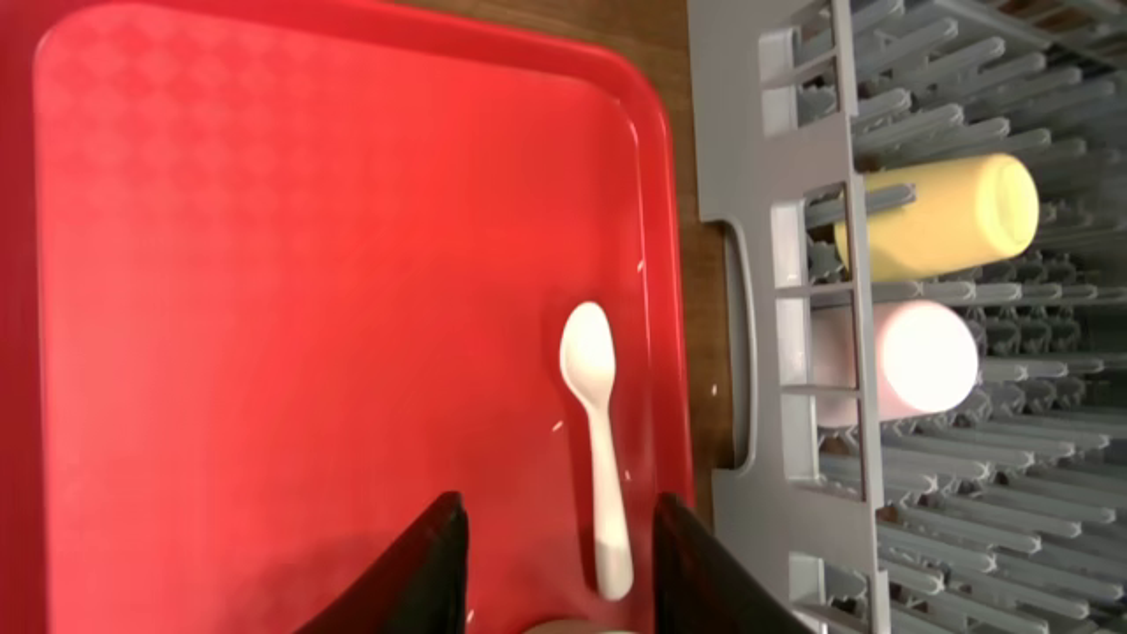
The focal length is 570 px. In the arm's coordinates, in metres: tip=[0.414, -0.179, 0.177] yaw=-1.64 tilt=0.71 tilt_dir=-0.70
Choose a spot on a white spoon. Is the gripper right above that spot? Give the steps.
White spoon: at (585, 346)
Spot straight below the gripper: (379, 426)
Offset right in the image ≈ 0.101 m
Offset up in the image ≈ 0.039 m
Image right, in the arm's axes = (cos(yaw), sin(yaw)) = (cos(-1.64), sin(-1.64)) = (-0.069, -0.998)
Image up, in the arm's axes = (-sin(yaw), cos(yaw)) = (0.998, -0.069)
Move = offset right × image right + offset up × image up = 0.101 × (-0.069, -0.998) + 0.039 × (0.998, -0.069) = (0.032, -0.103) m
Goal = tip + move = (0.414, -0.179) + (0.032, -0.103) = (0.446, -0.282) m
Length of the move = √(0.032² + (-0.103)²) = 0.108 m
Lined up (within 0.02 m)? 0.108 ≥ 0.02, so no
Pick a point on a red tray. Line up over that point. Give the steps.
Red tray: at (335, 187)
Spot straight below the gripper: (379, 426)
Offset right in the image ≈ -0.023 m
Offset up in the image ≈ 0.107 m
Image right, in the arm's axes = (cos(yaw), sin(yaw)) = (cos(-1.64), sin(-1.64)) = (-0.069, -0.998)
Image up, in the arm's axes = (-sin(yaw), cos(yaw)) = (0.998, -0.069)
Move = offset right × image right + offset up × image up = -0.023 × (-0.069, -0.998) + 0.107 × (0.998, -0.069) = (0.108, 0.016) m
Goal = tip + move = (0.414, -0.179) + (0.108, 0.016) = (0.522, -0.163) m
Length of the move = √(0.108² + 0.016²) = 0.109 m
Already lined up (within 0.02 m)? 0.109 ≥ 0.02, so no
